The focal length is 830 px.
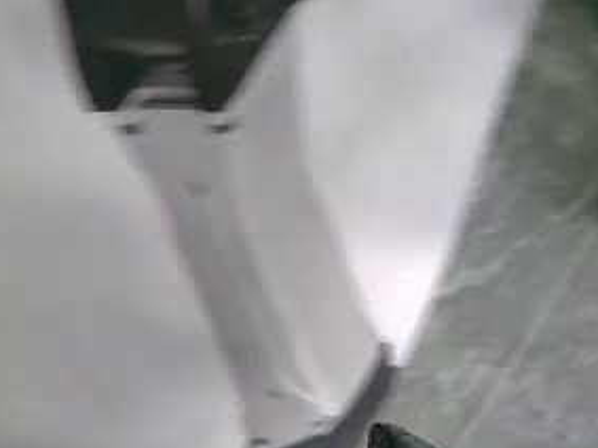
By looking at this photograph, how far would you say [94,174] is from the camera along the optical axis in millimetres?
157

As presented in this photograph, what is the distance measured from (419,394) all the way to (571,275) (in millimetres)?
107

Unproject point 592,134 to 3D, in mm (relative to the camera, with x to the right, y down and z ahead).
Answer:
(119, -35, 372)

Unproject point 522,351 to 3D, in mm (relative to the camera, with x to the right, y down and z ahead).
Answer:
(100, 59, 390)

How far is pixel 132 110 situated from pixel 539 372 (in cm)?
30.4

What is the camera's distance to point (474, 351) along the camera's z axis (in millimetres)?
358

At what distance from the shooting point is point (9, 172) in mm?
145

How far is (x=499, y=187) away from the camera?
333 mm

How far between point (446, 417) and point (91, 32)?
25.9 centimetres

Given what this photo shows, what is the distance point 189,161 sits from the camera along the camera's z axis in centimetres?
17.2

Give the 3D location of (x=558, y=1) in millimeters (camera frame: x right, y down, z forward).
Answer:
(89, -77, 323)

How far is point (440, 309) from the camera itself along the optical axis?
328 mm

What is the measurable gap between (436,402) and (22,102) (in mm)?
248

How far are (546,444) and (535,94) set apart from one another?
202 mm

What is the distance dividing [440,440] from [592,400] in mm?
145

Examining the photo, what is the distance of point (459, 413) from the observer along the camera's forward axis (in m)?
0.37

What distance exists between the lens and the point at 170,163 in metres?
0.17

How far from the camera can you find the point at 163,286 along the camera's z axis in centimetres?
17.5
